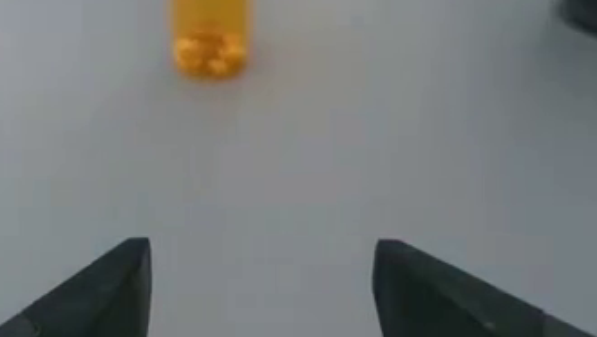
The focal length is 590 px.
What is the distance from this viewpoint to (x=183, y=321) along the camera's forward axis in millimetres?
199

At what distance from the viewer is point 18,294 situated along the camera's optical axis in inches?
7.86

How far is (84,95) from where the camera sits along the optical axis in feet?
0.93

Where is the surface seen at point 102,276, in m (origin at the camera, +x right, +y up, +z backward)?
(-0.029, -0.016, -0.084)

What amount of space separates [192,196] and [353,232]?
6.6cm

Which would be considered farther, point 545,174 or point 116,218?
point 545,174

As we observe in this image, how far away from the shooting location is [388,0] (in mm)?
365

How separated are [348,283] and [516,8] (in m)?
0.23

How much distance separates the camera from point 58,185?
0.782 ft

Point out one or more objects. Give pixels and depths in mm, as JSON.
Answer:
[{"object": "orange bottle", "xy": [208, 2], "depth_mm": 269}]

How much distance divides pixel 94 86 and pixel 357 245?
15.6 centimetres

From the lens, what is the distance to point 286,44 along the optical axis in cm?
32.5

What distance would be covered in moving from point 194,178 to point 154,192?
18 millimetres

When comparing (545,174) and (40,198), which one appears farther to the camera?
(545,174)

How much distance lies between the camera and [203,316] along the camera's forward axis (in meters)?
0.20

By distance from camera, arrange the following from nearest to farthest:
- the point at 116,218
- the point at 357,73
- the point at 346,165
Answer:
the point at 116,218 → the point at 346,165 → the point at 357,73

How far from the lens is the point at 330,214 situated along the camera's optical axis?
0.24m

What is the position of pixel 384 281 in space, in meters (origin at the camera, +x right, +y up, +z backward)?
(0.014, -0.019, -0.103)
